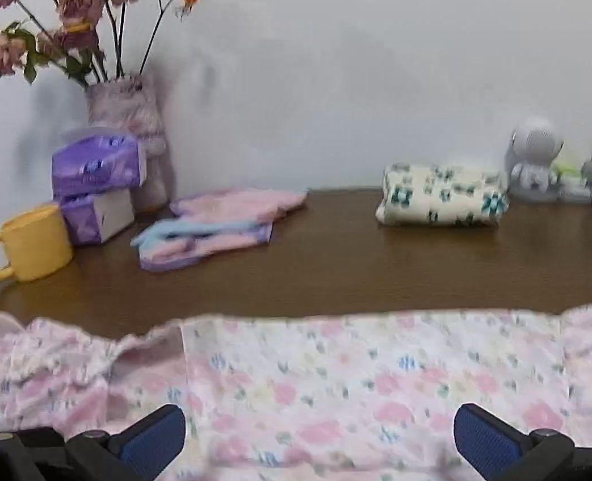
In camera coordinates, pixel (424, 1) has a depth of 59.5 centimeters.
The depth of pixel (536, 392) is 19.9 centimeters.
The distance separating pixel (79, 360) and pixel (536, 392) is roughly 30.0 centimeters.
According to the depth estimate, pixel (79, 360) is 26.7 centimeters from the camera.
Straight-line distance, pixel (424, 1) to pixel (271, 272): 51.6 centimeters.
